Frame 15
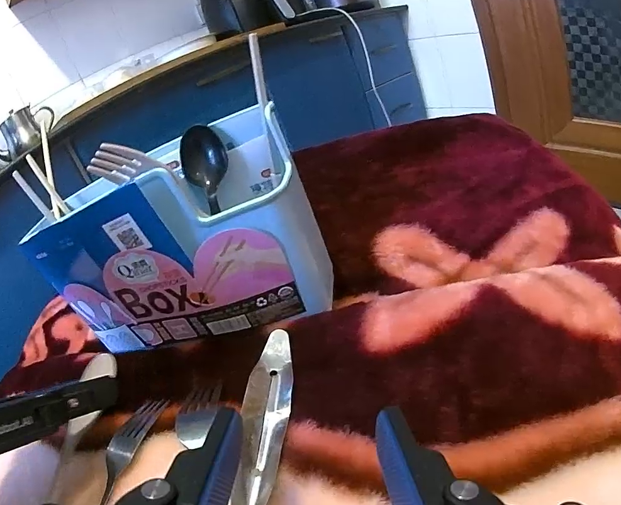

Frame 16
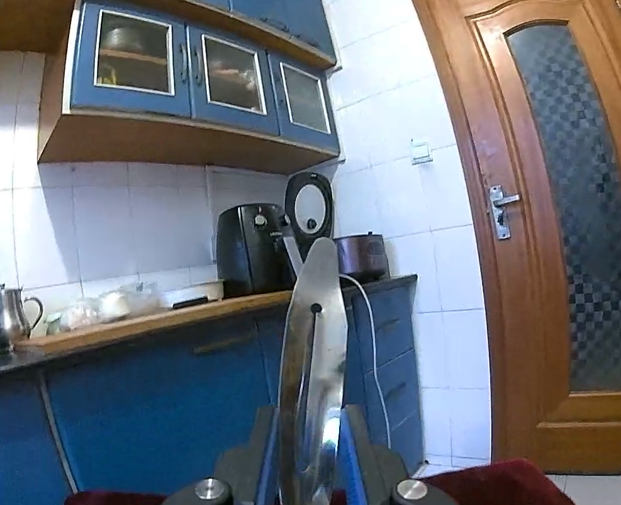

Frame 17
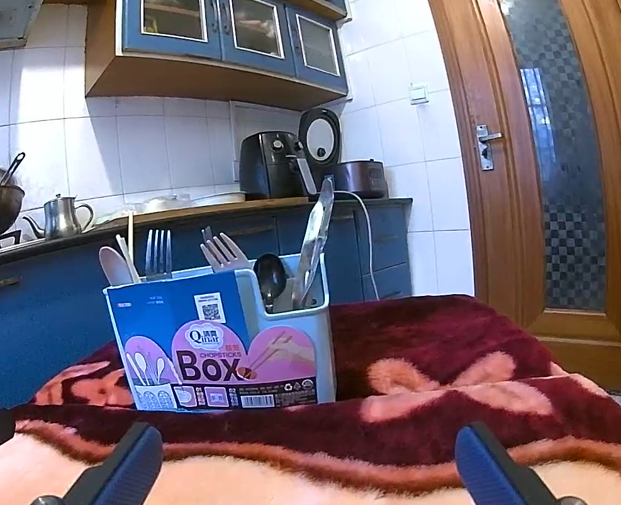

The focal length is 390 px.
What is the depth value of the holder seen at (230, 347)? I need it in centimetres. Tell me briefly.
I'd say 28.0 cm.
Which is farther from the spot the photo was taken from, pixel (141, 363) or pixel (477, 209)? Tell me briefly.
Pixel (477, 209) is more distant.
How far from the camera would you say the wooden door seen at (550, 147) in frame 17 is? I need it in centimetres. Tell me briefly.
Roughly 120.5 cm.
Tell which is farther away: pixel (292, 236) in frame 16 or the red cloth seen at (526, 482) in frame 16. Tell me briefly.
pixel (292, 236) in frame 16
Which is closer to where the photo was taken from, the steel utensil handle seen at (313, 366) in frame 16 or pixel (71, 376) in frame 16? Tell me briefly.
The steel utensil handle seen at (313, 366) in frame 16 is the nearer one.
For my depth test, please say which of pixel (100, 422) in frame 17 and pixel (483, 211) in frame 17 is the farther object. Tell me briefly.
Probably pixel (483, 211) in frame 17.
